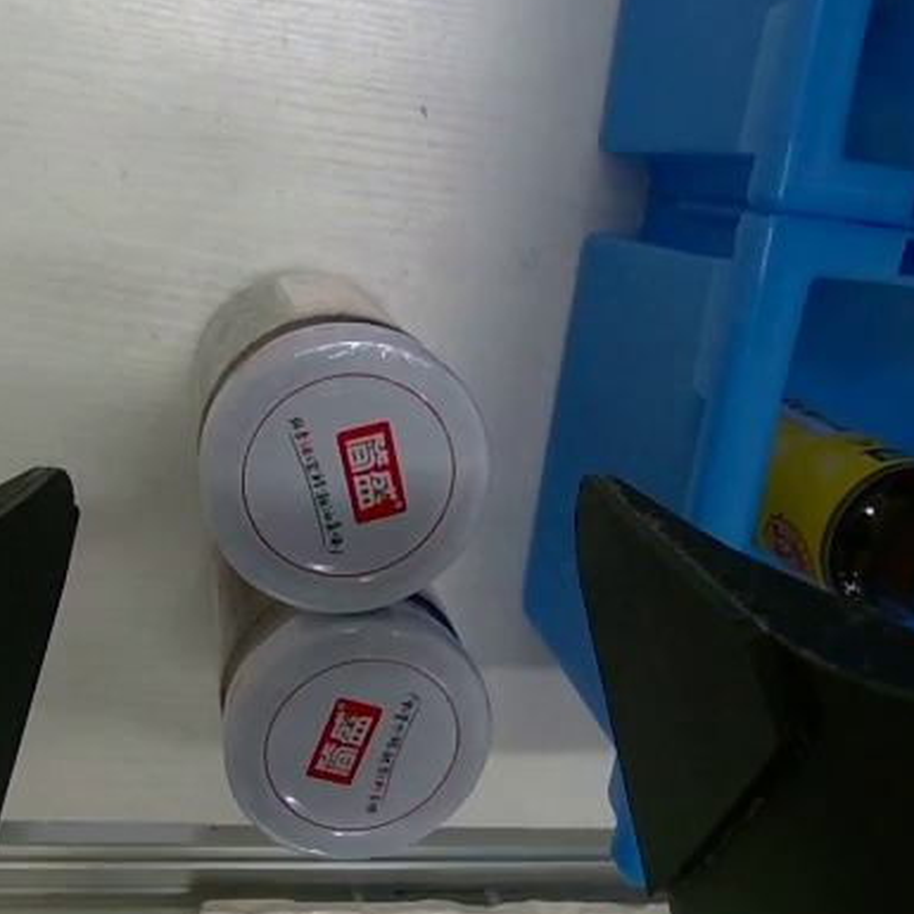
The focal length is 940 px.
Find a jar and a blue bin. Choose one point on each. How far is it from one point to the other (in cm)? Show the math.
Jar: pixel (340, 449), depth ~ 18.8 cm
Blue bin: pixel (794, 84), depth ~ 17.1 cm
Offset in the image plane ~ 10.8 cm
Depth offset = 18.8 - 17.1 = 1.7 cm
Total distance = sqrt(offset in the image plane**2 + depth offset**2) = sqrt(10.8**2 + 1.7**2) = 10.9 cm
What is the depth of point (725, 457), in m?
0.187
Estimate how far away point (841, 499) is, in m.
0.204
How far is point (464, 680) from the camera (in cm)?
20.7
